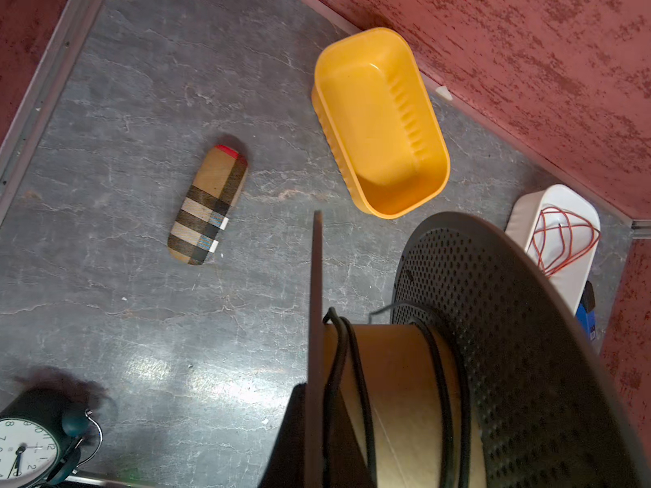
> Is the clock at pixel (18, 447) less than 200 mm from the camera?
No.
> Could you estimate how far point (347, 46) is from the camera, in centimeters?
39.1 cm.
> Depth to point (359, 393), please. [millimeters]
108 mm.
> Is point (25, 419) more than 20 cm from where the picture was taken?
Yes.
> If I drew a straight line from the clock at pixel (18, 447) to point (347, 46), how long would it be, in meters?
0.612 m.
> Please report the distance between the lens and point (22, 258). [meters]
0.329 m.
